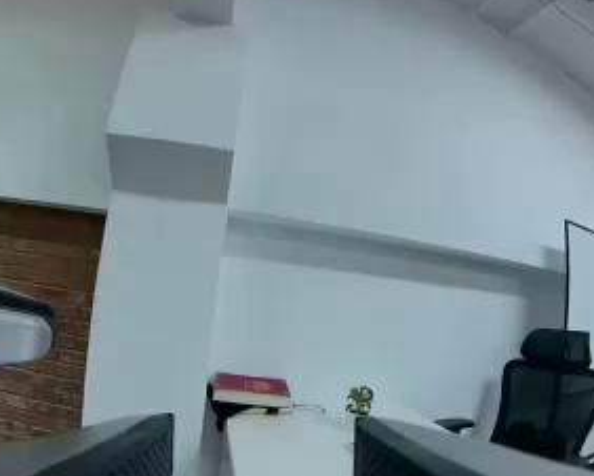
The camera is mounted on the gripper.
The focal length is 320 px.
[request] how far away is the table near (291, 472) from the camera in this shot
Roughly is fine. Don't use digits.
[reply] sixty-three centimetres
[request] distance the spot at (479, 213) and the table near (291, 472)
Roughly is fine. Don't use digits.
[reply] one hundred twenty-eight centimetres
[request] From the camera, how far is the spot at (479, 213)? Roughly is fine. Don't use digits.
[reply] one hundred thirty-six centimetres
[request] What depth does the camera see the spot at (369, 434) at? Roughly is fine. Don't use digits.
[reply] eight centimetres
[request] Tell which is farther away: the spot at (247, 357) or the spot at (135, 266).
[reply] the spot at (247, 357)
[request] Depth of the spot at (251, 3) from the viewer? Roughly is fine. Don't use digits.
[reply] one hundred twenty-seven centimetres
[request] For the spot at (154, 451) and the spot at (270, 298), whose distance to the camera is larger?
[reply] the spot at (270, 298)
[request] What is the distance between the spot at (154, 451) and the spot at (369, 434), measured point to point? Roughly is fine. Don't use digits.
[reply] six centimetres
